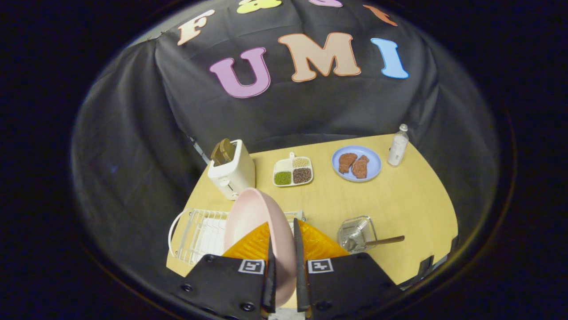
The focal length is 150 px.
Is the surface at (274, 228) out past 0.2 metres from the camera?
no
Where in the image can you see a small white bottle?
(398, 146)
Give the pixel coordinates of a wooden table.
(399, 200)
